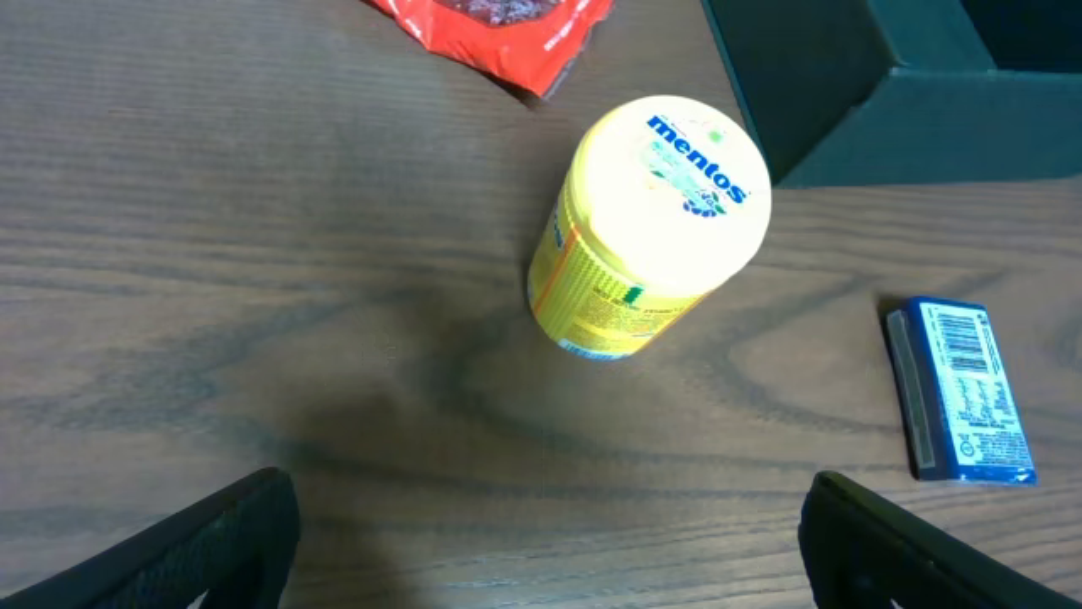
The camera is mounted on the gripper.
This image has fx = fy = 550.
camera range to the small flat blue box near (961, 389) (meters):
0.220
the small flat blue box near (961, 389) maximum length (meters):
0.075
